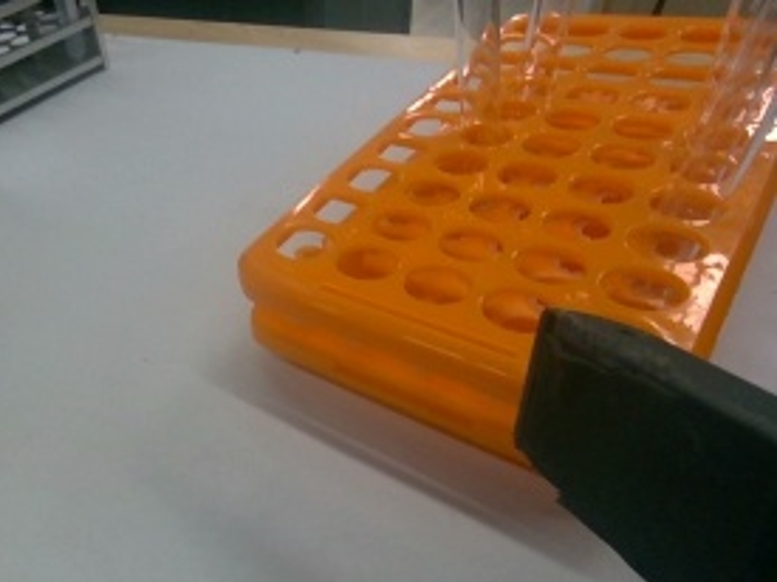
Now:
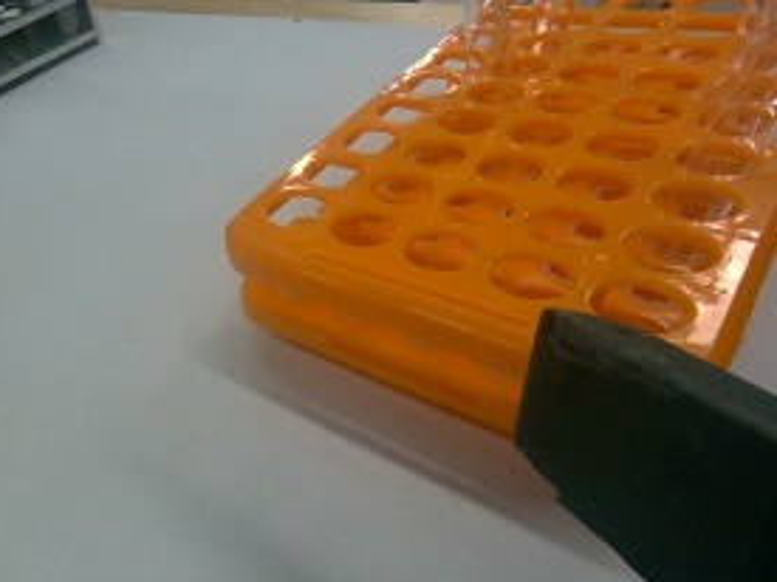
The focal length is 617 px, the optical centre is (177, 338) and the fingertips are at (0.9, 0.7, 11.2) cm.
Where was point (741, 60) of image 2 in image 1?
[710, 111]
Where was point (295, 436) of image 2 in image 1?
[302, 453]
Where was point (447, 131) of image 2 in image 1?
[442, 170]
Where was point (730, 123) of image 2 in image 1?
[698, 171]
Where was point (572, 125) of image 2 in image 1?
[556, 168]
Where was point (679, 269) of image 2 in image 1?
[652, 304]
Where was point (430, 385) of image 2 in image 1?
[430, 408]
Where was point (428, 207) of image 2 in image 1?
[425, 244]
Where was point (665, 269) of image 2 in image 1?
[639, 305]
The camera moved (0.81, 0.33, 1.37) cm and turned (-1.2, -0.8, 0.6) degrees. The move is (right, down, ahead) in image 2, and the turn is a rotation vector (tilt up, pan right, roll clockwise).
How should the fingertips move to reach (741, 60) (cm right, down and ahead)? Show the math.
Match in image 1: (710, 111)
Lens distortion: small
With the camera's turn undone = (710, 111) rotated by (1.2, 0.8, -0.6) degrees = (727, 88)
Shift in y = 88 − 60 = 28 px
Pixels from centre = 88 − 338 = -250 px
Depth = (focal length × move down − pixels from centre × move ahead) / shift = (617 × 0.33 − (-250) × 1.37) / 28 = (203.61 − (-342.5)) / 28 = 546.11 / 28 = 19.5 cm
Right of the camera ≈ 18.0 cm
Down from the camera ≈ -8.9 cm
From the fingertips = (right, down, depth) − fingertips = (18.0, -8.9, 19.5) − (0.9, 0.7, 11.2) = (17.1, -9.6, 8.3) cm
Between the fingers? no
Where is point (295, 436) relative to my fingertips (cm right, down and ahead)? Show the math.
Match in image 1: (302, 453)
Lens distortion: small
With the camera's turn undone = (302, 453) rotated by (1.2, 0.8, -0.6) degrees = (312, 439)
Shift in x = 312 − 295 = 17 px
Pixels from centre = 312 − 177 = 135 px
Depth = (focal length × move right − pixels from centre × move ahead) / shift = (617 × 0.81 − 135 × 1.37) / 17 = (499.77 − 184.95) / 17 = 314.82 / 17 = 18.5 cm
Right of the camera = (x − centre x) × depth / focal length = (295 − 177) × 18.5 / 617 = 3.5 cm
Down from the camera = (y − centre y) × depth / focal length = (436 − 338) × 18.5 / 617 = 2.9 cm
From the fingertips = (right, down, depth) − fingertips = (3.5, 2.9, 18.5) − (0.9, 0.7, 11.2) = (2.6, 2.2, 7.3) cm
Between the fingers? no
